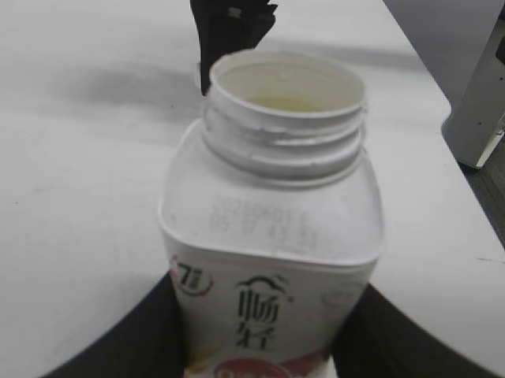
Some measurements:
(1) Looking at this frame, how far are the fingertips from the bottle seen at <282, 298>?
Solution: The fingertips are 38 mm from the bottle seen at <282, 298>.
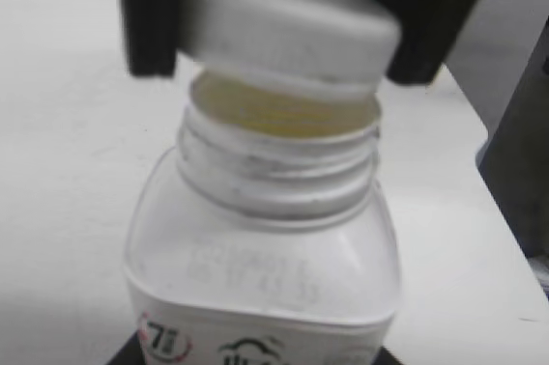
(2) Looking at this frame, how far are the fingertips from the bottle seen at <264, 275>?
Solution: The fingertips are 48 mm from the bottle seen at <264, 275>.
